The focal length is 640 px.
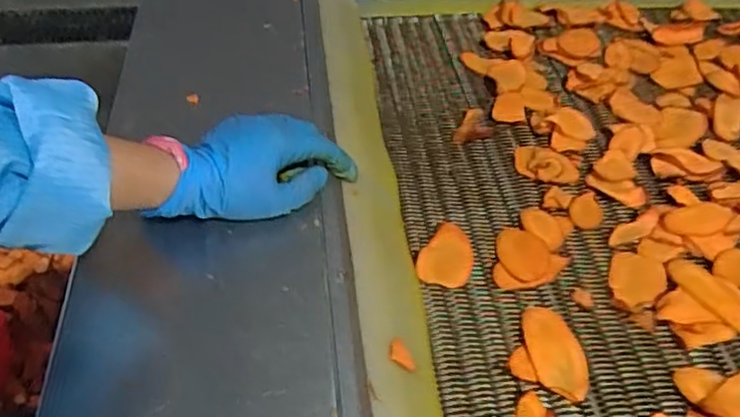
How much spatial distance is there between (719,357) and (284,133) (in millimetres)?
377

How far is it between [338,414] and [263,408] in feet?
0.153

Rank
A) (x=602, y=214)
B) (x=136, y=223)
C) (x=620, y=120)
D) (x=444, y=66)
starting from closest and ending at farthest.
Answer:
(x=136, y=223)
(x=602, y=214)
(x=620, y=120)
(x=444, y=66)

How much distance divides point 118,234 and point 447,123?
354mm

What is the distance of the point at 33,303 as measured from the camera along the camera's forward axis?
1225mm

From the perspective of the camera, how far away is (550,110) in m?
0.675

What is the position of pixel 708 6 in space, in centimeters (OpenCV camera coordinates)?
(44.0, -26.2, 83.2)

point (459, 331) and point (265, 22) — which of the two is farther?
point (265, 22)

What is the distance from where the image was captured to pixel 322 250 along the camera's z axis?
49.3cm

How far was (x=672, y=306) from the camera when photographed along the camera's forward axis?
1.660ft

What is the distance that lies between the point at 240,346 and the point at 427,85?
0.409 meters

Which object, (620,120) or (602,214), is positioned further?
(620,120)

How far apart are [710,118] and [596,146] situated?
0.143m

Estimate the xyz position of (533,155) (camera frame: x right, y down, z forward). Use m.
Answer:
(0.164, -0.053, 0.639)

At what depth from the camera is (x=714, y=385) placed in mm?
463

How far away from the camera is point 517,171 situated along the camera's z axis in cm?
62.7

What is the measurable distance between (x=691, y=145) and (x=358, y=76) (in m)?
0.361

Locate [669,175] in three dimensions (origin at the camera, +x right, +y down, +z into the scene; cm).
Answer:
(28.7, -3.1, 61.2)

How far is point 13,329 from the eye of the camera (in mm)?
1177

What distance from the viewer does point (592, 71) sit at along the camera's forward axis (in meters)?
0.720

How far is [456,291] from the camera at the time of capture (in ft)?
1.745

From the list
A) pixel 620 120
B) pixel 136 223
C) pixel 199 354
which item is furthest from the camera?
pixel 620 120

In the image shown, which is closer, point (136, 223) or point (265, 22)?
point (136, 223)
